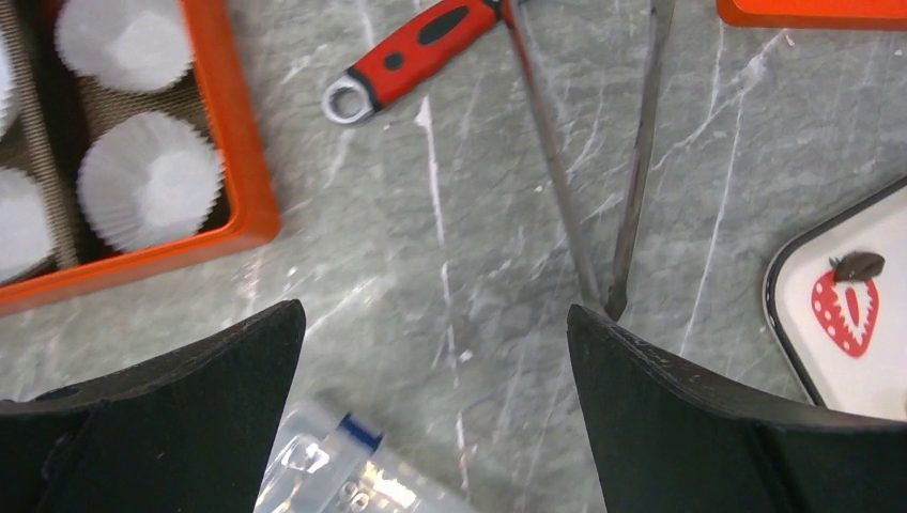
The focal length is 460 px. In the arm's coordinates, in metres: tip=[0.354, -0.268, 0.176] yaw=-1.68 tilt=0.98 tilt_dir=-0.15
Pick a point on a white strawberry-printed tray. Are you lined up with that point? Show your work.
White strawberry-printed tray: pixel (839, 321)
Where the gripper would land, going straight down: (427, 307)
Gap right in the picture ≈ 0.276 m
Gap up in the picture ≈ -0.006 m
Picture right, in the arm's axes = (cos(yaw), sin(yaw)) = (cos(-1.68), sin(-1.68)) = (-0.109, -0.994)
Picture up, in the arm's axes = (-sin(yaw), cos(yaw)) = (0.994, -0.109)
Move = gap right * picture right + gap up * picture up = 0.276 * (-0.109, -0.994) + (-0.006) * (0.994, -0.109) = (-0.036, -0.274) m
New position = tip + move = (0.354, -0.268) + (-0.036, -0.274) = (0.318, -0.542) m
Length of the move = sqrt((-0.036)^2 + (-0.274)^2) = 0.276 m
Lined up (within 0.02 m)? 0.276 >= 0.02, so no
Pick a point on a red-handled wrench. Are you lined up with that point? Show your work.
Red-handled wrench: pixel (411, 56)
Where the gripper would land, going straight down: (427, 307)
Gap right in the picture ≈ -0.014 m
Gap up in the picture ≈ 0.162 m
Picture right, in the arm's axes = (cos(yaw), sin(yaw)) = (cos(-1.68), sin(-1.68)) = (-0.109, -0.994)
Picture up, in the arm's axes = (-sin(yaw), cos(yaw)) = (0.994, -0.109)
Move = gap right * picture right + gap up * picture up = -0.014 * (-0.109, -0.994) + 0.162 * (0.994, -0.109) = (0.163, -0.004) m
New position = tip + move = (0.354, -0.268) + (0.163, -0.004) = (0.517, -0.272) m
Length of the move = sqrt(0.163^2 + (-0.004)^2) = 0.163 m
Lined up (within 0.02 m)? 0.163 >= 0.02, so no
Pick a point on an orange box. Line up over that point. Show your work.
Orange box: pixel (250, 227)
Where the gripper would land, going straight down: (427, 307)
Gap right in the picture ≈ -0.102 m
Gap up in the picture ≈ 0.045 m
Picture right, in the arm's axes = (cos(yaw), sin(yaw)) = (cos(-1.68), sin(-1.68)) = (-0.109, -0.994)
Picture up, in the arm's axes = (-sin(yaw), cos(yaw)) = (0.994, -0.109)
Move = gap right * picture right + gap up * picture up = -0.102 * (-0.109, -0.994) + 0.045 * (0.994, -0.109) = (0.056, 0.096) m
New position = tip + move = (0.354, -0.268) + (0.056, 0.096) = (0.410, -0.172) m
Length of the move = sqrt(0.056^2 + 0.096^2) = 0.111 m
Lined up already (within 0.02 m)? 0.111 >= 0.02, so no
